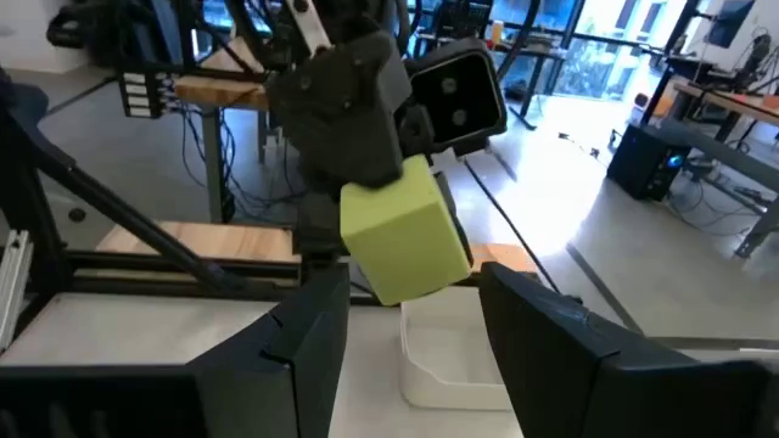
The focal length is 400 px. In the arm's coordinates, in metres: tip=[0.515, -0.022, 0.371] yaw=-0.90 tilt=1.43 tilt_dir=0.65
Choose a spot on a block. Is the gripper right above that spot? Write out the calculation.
Block: at (402, 243)
Going straight down, the gripper lands at: (425, 286)
Gap right in the image ~ -0.008 m
Gap up in the image ~ 0.005 m
Image right, in the arm's axes = (cos(yaw), sin(yaw)) = (cos(-0.90), sin(-0.90)) = (0.622, -0.783)
Image up, in the arm's axes = (-sin(yaw), cos(yaw)) = (0.783, 0.622)
Move = gap right * image right + gap up * image up = -0.008 * (0.622, -0.783) + 0.005 * (0.783, 0.622) = (-0.001, 0.009) m
Goal = tip + move = (0.515, -0.022) + (-0.001, 0.009) = (0.514, -0.013) m
Length of the move = sqrt((-0.001)**2 + 0.009**2) = 0.009 m
Lined up (within 0.02 m)? 0.009 < 0.02, so yes
